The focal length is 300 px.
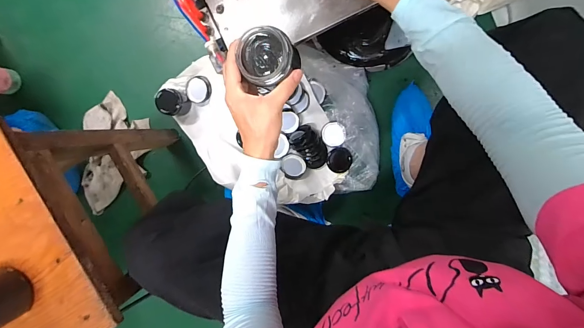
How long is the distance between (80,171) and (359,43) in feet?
2.706

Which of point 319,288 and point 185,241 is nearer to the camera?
point 185,241

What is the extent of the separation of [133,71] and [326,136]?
710mm

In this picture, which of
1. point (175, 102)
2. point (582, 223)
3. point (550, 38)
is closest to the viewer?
point (582, 223)

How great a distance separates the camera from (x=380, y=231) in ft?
1.537

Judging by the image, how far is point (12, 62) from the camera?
87.2cm

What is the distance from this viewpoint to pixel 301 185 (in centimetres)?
74.2

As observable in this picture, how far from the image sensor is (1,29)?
0.852 m

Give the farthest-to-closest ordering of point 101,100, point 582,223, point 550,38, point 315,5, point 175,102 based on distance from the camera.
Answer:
1. point 101,100
2. point 175,102
3. point 315,5
4. point 550,38
5. point 582,223

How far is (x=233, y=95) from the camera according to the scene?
1.150ft

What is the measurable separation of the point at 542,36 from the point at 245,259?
44.7cm

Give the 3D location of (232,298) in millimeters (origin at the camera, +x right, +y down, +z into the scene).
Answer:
(-71, 162, 364)

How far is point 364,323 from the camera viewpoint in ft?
0.892

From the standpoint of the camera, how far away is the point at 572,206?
0.213 meters

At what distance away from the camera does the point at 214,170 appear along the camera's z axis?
2.395 feet

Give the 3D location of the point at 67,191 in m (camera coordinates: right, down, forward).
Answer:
(-0.313, 0.039, 0.426)

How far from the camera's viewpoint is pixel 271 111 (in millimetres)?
347

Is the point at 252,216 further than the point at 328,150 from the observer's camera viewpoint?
No

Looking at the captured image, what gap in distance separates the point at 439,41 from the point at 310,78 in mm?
450

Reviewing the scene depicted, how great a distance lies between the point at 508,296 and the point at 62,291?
47.4cm

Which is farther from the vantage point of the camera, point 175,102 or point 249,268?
point 175,102

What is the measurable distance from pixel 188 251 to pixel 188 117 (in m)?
0.502

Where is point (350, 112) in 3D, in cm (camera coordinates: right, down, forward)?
(13.7, -12.1, 71.2)
